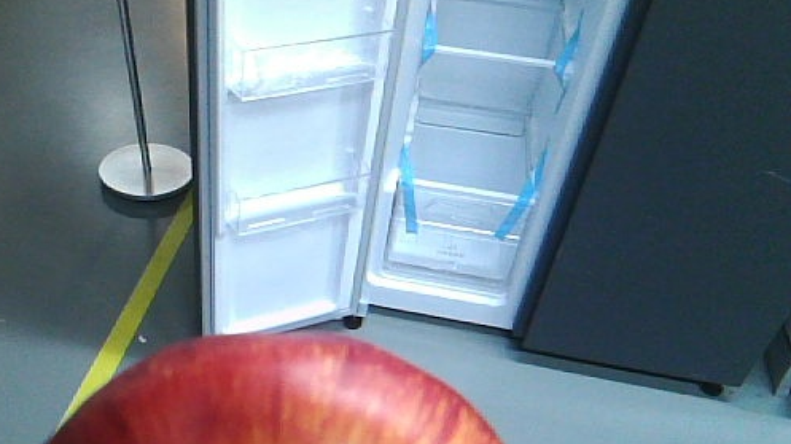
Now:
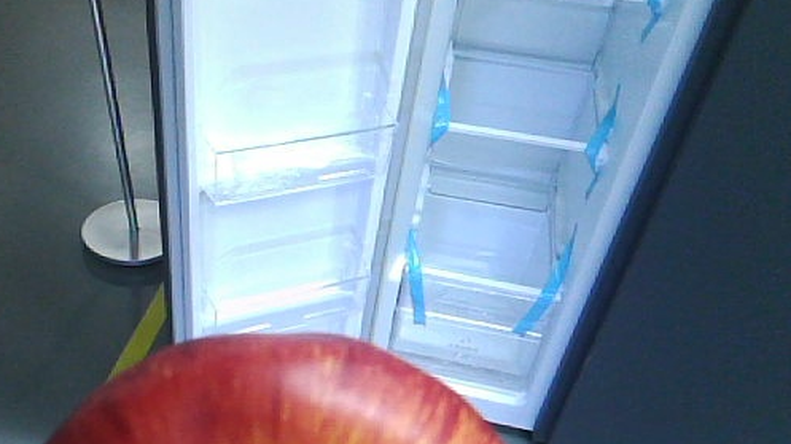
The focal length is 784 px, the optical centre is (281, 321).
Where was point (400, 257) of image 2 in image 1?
[394, 170]
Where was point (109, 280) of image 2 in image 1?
[126, 214]
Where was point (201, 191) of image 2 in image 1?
[228, 91]
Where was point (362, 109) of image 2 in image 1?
[362, 20]
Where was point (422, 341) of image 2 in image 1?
[414, 252]
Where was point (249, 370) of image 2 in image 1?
moved
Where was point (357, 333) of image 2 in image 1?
[357, 236]
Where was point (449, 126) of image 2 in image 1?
[436, 48]
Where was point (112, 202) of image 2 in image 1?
[127, 146]
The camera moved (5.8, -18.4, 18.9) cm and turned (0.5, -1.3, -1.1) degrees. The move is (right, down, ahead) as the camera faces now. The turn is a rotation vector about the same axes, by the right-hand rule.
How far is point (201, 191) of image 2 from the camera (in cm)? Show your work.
In image 1: (228, 91)
Lens distortion: small
Without the rotation = (228, 91) rotated by (-0.5, 1.3, 1.1) degrees = (250, 98)
Disparity in y = 98 - 191 = -93 px
Pixels from centre = 98 - 321 = -223 px
Depth = (focal length × move down - pixels from centre × move ahead) / disparity = (784 × (-18.4) - (-223) × 18.9) / (-93) = (-14425.6 - (-4214.7)) / (-93) = -10210.9 / (-93) = 109.8 cm
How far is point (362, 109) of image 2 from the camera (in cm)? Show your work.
In image 1: (362, 20)
Lens distortion: small
Without the rotation = (362, 20) rotated by (-0.5, 1.3, 1.1) degrees = (385, 29)
Disparity in y = 29 - 109 = -80 px
Pixels from centre = 29 - 321 = -292 px
Depth = (focal length × move down - pixels from centre × move ahead) / disparity = (784 × (-18.4) - (-292) × 18.9) / (-80) = (-14425.6 - (-5518.8)) / (-80) = -8906.8 / (-80) = 111.3 cm
